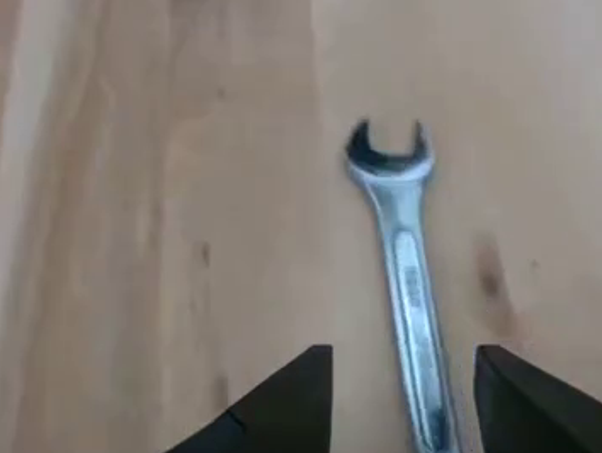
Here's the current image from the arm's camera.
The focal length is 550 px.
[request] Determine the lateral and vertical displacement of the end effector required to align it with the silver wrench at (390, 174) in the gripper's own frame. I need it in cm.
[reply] 0 centimetres left, then 3 centimetres up.
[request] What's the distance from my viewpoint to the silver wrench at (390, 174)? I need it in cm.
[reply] ~15 centimetres.
